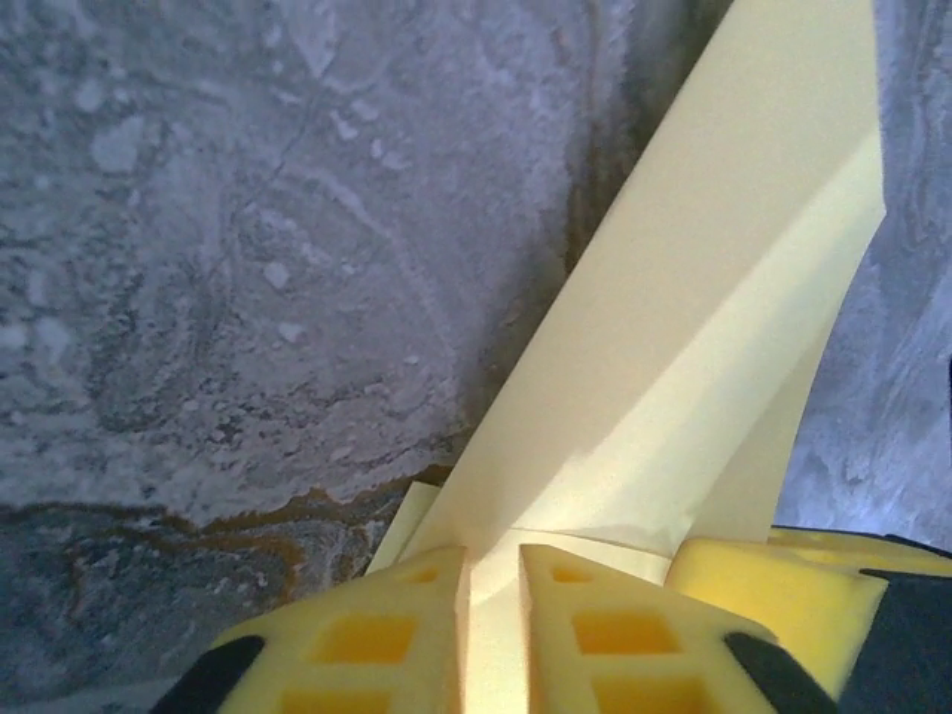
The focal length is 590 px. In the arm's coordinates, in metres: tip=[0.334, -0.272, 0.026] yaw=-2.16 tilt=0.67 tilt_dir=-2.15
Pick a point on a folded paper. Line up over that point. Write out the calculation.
Folded paper: pixel (699, 327)
Where the gripper would land: (476, 563)
Gap right in the image ≈ 0.048 m
Gap up in the image ≈ 0.031 m
Image right, in the arm's axes = (cos(yaw), sin(yaw)) = (cos(-2.16), sin(-2.16)) = (-0.556, -0.831)
Image up, in the arm's axes = (-sin(yaw), cos(yaw)) = (0.831, -0.556)
Move = gap right · image right + gap up · image up = 0.048 · (-0.556, -0.831) + 0.031 · (0.831, -0.556) = (-0.001, -0.057) m
New position = tip + move = (0.334, -0.272) + (-0.001, -0.057) = (0.333, -0.329) m
Length of the move = √((-0.001)² + (-0.057)²) = 0.057 m
Lined up already (within 0.02 m)? 0.057 ≥ 0.02, so no
